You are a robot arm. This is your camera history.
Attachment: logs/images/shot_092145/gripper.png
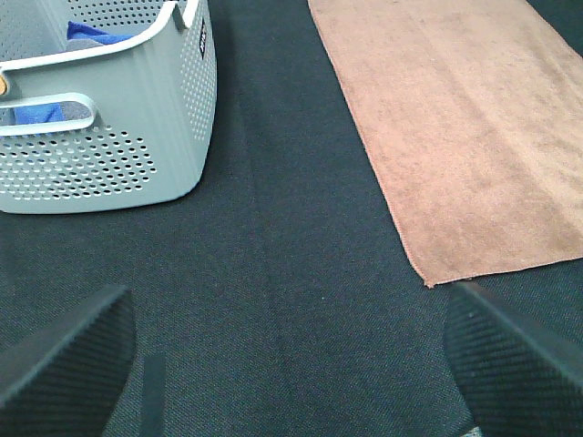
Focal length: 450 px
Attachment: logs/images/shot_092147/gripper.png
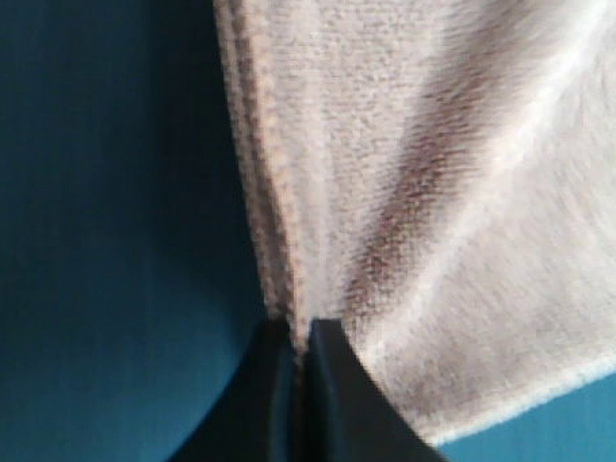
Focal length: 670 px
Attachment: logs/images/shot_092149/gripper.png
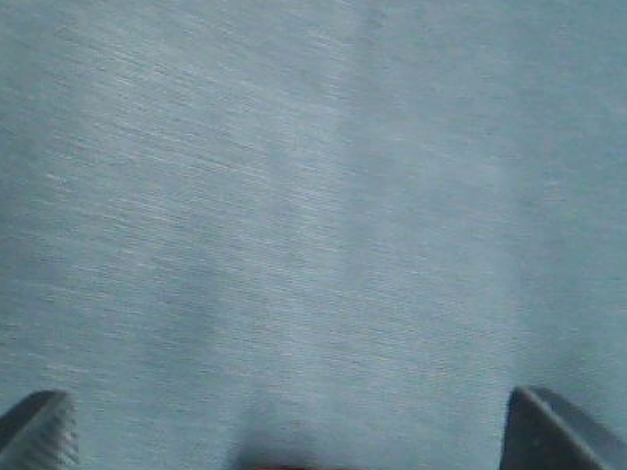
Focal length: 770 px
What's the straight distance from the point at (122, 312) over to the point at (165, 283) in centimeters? 2.0 centimetres.
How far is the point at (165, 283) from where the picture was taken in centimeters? 29.3 centimetres.
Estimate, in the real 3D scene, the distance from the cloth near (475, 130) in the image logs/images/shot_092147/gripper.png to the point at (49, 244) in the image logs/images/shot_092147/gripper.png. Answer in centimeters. 8.7 centimetres.
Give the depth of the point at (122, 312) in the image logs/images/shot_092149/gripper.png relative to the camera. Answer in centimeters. 28.2 centimetres.
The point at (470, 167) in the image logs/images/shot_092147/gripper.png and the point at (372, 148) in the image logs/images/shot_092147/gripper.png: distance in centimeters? 2.4 centimetres.
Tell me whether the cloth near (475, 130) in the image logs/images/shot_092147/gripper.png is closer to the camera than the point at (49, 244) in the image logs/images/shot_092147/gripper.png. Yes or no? No.
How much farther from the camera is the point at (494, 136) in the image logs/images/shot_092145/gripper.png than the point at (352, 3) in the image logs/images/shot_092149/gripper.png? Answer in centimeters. 15.9 centimetres.
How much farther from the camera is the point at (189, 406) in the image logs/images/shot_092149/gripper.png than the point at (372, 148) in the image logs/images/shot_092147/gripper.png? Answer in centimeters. 15.8 centimetres.
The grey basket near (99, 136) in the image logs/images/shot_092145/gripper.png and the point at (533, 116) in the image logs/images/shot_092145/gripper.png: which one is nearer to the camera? The grey basket near (99, 136) in the image logs/images/shot_092145/gripper.png.
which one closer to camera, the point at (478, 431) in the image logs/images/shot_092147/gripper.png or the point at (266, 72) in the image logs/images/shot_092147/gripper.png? The point at (266, 72) in the image logs/images/shot_092147/gripper.png.
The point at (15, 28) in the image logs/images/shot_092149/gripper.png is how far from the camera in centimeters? 27.2 centimetres.
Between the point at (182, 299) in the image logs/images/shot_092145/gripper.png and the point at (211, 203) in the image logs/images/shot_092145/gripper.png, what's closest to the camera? The point at (182, 299) in the image logs/images/shot_092145/gripper.png.
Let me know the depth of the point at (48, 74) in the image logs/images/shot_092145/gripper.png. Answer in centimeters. 33.7 centimetres.
